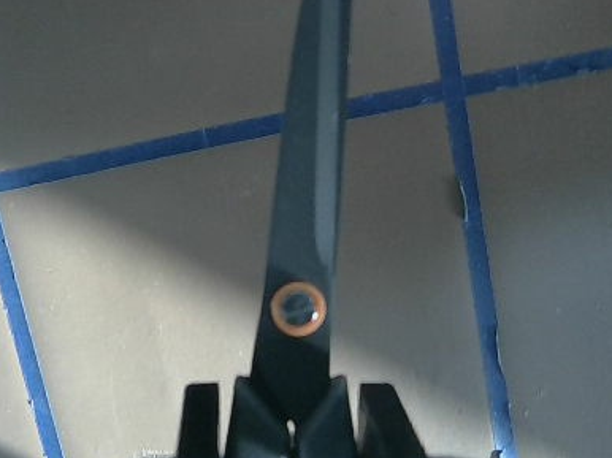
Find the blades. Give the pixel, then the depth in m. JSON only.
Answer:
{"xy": [302, 232], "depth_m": 0.139}

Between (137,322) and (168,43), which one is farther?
(137,322)

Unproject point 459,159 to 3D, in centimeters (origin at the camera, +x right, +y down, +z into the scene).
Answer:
(7.2, -3.3, 36.1)

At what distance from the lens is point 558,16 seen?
35.2 centimetres

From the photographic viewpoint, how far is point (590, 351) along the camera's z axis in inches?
14.90

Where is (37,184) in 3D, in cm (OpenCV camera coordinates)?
(-13.3, -2.2, 35.9)

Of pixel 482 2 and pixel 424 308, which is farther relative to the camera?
pixel 424 308

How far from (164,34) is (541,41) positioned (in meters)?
0.175

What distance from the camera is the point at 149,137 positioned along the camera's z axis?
0.356 metres

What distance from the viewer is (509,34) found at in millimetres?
352

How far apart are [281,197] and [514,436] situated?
0.956ft

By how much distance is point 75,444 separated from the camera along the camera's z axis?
0.382 meters

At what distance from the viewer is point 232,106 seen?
354mm

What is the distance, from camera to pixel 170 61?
1.148ft

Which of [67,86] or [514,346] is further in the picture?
[514,346]

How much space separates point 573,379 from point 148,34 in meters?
0.268

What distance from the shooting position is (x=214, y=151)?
0.358 meters

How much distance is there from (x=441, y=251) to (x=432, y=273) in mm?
12
